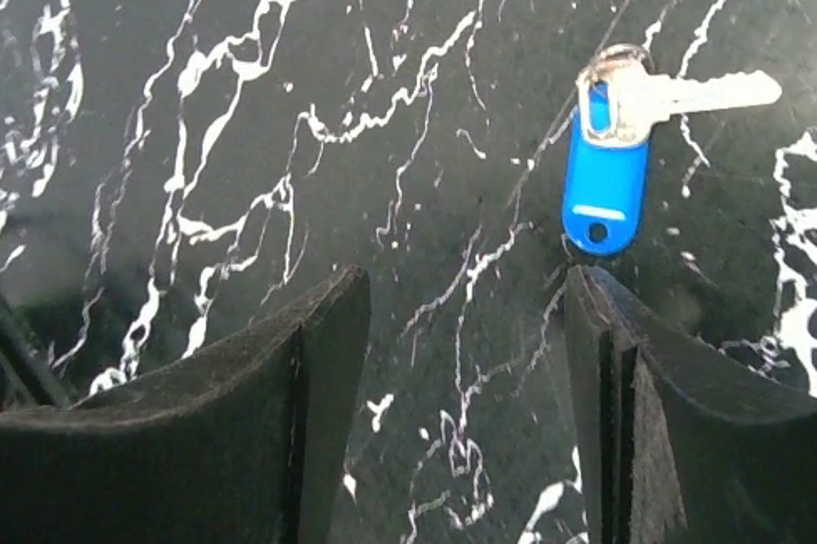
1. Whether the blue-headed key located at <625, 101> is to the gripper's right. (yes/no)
Yes.
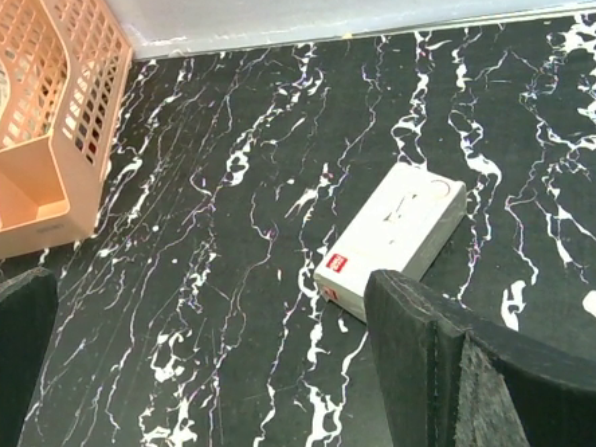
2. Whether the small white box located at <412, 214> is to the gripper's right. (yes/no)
Yes.
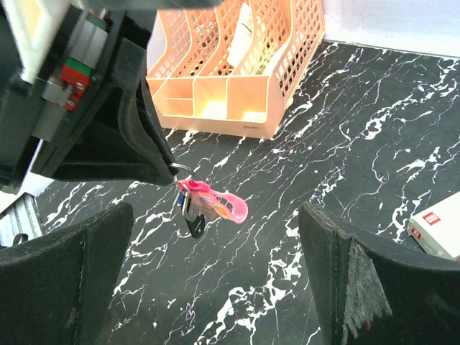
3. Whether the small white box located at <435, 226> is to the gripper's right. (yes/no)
Yes.
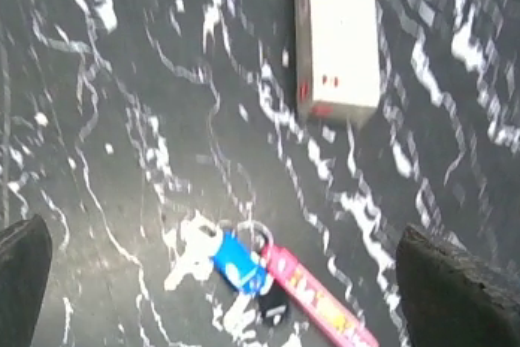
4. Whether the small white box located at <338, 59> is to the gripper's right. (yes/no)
Yes.
